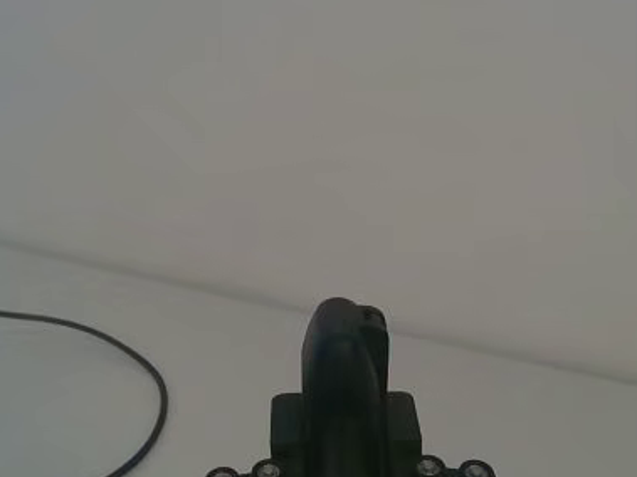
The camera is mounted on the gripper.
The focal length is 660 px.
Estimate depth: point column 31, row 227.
approximately 21.9in
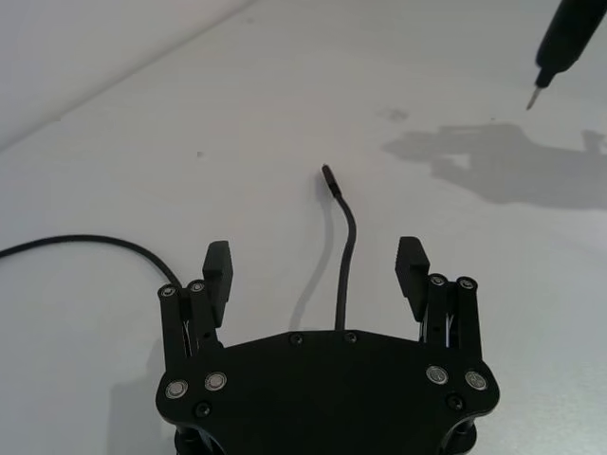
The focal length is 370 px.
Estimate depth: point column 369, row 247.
approximately 11.1in
